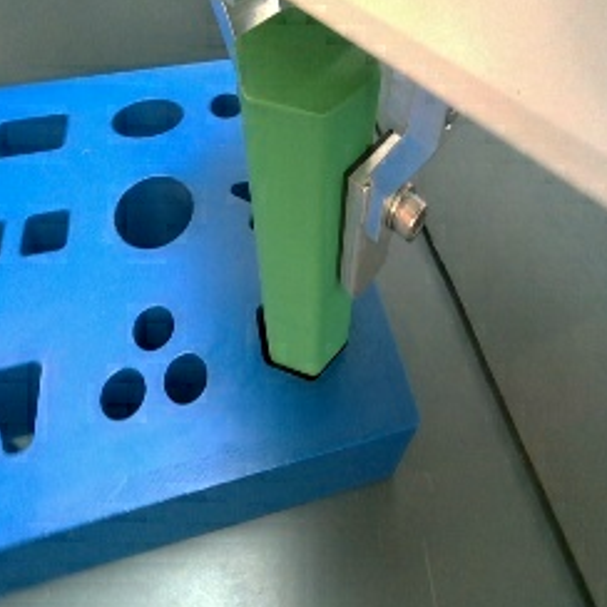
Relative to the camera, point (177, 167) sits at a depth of 23 cm.
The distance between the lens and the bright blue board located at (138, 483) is 15 cm.
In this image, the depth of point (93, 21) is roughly 32 cm.
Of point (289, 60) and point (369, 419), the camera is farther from point (369, 419).
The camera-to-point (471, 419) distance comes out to 22 cm.
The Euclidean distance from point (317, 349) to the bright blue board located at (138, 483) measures 8 cm.
